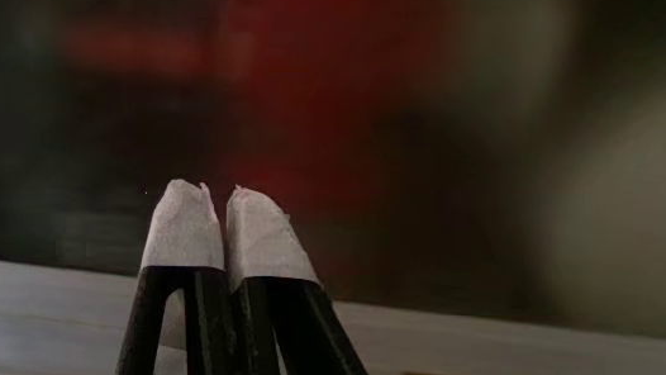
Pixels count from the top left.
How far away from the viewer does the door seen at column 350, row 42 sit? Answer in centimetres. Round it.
Depth: 37cm.
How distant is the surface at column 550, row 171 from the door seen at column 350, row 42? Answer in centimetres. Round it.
11cm
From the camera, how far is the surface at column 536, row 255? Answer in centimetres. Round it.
42cm.
